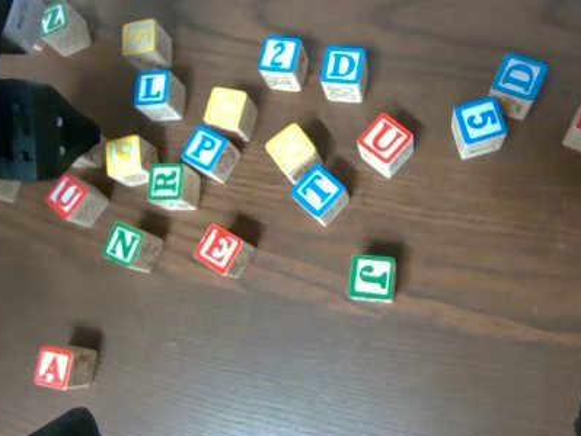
Is the blue-lettered block @ 478,123 narrower than a width of 0.08 metres?
=> Yes
Does the blue-lettered block @ 478,123 have to shift right or left so it's in the horizontal middle of the photo?
=> Left
